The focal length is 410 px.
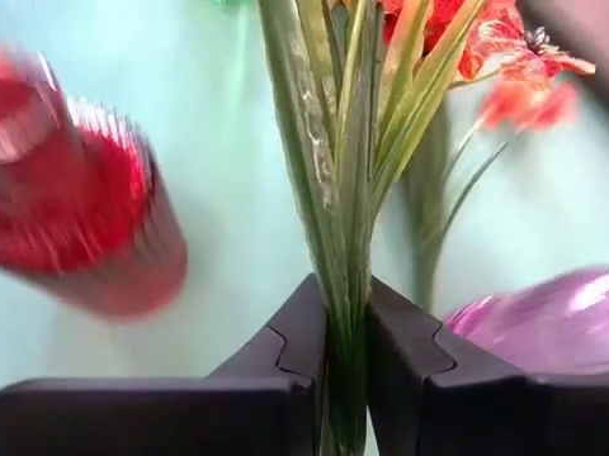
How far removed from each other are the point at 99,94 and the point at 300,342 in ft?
0.78

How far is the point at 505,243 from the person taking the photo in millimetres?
247

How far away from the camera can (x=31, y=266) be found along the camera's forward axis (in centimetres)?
12.0

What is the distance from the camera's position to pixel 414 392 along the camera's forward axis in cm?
6.2

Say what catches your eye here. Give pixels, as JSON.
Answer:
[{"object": "blossoms", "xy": [495, 36]}]

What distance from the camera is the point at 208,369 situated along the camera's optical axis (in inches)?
7.77

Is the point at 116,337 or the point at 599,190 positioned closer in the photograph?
the point at 116,337

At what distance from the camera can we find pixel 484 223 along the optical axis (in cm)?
25.0

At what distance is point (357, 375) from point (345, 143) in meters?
0.05

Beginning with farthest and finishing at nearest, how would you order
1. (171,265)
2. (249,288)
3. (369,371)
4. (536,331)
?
(249,288), (171,265), (536,331), (369,371)

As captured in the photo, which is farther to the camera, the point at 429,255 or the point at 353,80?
the point at 429,255

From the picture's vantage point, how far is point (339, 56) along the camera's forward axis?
9.4 cm

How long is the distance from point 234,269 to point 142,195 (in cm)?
9.3

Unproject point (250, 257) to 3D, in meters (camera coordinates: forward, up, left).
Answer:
(0.222, -0.016, 0.029)

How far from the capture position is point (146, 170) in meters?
0.14

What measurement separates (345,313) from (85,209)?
84 millimetres

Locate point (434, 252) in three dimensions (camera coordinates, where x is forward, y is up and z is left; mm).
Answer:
(228, -14, -72)

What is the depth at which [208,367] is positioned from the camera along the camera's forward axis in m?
0.20
